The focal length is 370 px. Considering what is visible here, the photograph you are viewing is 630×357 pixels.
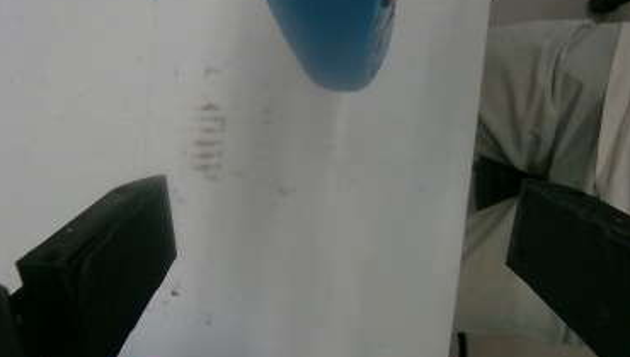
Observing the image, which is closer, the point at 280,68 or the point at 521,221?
the point at 521,221

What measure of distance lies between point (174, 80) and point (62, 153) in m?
0.14

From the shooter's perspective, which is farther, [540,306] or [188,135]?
[540,306]

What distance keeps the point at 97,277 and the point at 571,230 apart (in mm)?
90

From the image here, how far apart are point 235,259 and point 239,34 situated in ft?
0.68

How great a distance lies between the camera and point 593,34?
0.42 m

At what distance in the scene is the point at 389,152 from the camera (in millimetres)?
329

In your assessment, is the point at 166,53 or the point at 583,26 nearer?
the point at 166,53

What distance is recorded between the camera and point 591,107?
0.40 meters

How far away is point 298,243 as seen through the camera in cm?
33.8

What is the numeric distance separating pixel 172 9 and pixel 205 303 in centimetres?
28.0

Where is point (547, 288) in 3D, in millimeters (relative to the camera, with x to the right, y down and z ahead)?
(50, 24, 81)

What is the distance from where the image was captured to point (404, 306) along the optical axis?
33.1cm

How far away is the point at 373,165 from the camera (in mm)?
330

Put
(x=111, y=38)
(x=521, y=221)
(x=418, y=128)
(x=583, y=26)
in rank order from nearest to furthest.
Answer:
(x=521, y=221) < (x=418, y=128) < (x=111, y=38) < (x=583, y=26)

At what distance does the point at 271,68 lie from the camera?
33.6cm

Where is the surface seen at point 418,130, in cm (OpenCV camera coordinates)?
(9.0, -4.2, 32.6)

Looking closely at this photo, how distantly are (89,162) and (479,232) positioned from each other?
1.499 feet

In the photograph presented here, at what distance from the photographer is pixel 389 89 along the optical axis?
328mm

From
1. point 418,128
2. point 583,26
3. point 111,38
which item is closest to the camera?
point 418,128

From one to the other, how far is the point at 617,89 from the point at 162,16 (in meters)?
0.46

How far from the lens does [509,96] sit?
43.9cm

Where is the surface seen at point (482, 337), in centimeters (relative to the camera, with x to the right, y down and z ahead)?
(40.1, 38.2, 89.3)
